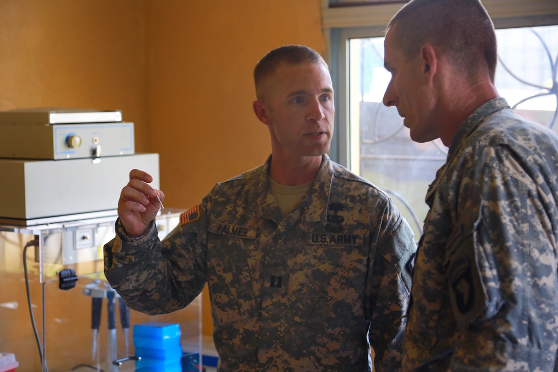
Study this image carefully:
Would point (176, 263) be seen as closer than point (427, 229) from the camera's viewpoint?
No

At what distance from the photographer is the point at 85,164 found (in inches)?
79.8

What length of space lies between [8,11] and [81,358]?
148cm

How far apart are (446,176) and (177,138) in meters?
2.44

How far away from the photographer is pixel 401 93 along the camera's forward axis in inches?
41.7

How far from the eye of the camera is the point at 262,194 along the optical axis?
1562mm

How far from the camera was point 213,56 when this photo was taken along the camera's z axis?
10.0 feet

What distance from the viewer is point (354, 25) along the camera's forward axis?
2678 millimetres

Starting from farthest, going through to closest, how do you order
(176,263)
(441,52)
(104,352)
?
(104,352), (176,263), (441,52)

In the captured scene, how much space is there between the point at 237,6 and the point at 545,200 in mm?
2389

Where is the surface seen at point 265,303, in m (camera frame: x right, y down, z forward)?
(-0.03, 0.29, 1.45)

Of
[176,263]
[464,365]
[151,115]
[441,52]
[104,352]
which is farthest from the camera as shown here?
[151,115]

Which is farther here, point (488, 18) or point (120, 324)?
point (120, 324)

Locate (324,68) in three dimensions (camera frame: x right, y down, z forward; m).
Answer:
(0.13, -0.33, 1.60)

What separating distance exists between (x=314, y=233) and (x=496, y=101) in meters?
0.62

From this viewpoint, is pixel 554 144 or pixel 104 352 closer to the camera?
pixel 554 144

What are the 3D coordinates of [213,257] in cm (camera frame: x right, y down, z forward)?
(-17, 19, 154)

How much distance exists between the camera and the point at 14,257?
1929mm

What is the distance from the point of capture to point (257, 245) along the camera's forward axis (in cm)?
151

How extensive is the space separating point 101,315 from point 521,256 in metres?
1.75

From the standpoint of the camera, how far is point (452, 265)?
884mm

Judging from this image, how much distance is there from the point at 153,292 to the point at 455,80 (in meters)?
0.88

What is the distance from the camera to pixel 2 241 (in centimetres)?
192
